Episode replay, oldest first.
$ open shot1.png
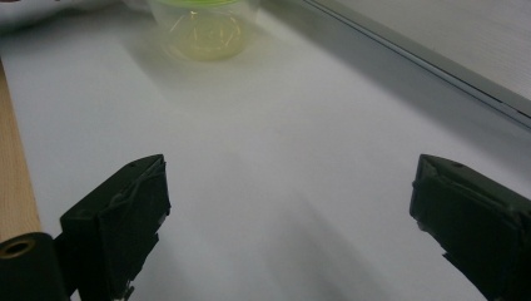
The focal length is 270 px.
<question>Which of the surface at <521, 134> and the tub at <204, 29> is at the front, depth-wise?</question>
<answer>the surface at <521, 134></answer>
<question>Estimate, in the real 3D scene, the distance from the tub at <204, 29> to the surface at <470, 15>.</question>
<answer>22.6 cm</answer>
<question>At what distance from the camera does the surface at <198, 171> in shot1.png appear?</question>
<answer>17.0 cm</answer>
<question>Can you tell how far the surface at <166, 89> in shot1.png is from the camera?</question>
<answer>21.2 cm</answer>
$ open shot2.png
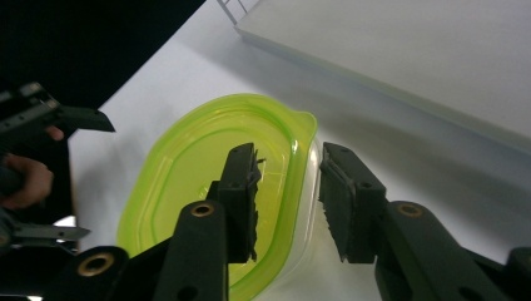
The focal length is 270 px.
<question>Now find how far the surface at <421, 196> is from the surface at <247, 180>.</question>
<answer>9.9 cm</answer>
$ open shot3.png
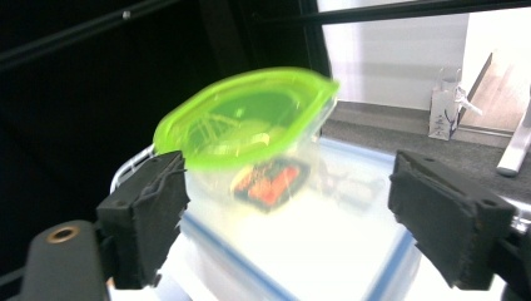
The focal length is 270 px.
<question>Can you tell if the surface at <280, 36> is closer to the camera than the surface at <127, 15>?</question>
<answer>no</answer>
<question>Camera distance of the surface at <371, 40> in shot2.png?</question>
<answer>17.7 cm</answer>
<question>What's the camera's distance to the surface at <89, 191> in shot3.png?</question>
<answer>111.6 cm</answer>
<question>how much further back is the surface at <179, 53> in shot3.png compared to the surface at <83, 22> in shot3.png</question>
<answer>24.7 cm</answer>
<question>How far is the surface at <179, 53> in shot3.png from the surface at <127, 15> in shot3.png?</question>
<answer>24.5 cm</answer>
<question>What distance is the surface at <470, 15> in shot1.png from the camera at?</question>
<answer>22.2 cm</answer>
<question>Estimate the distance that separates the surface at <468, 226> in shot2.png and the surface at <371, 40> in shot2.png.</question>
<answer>12.2 cm</answer>
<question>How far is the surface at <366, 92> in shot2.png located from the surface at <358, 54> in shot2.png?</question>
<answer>2.5 cm</answer>
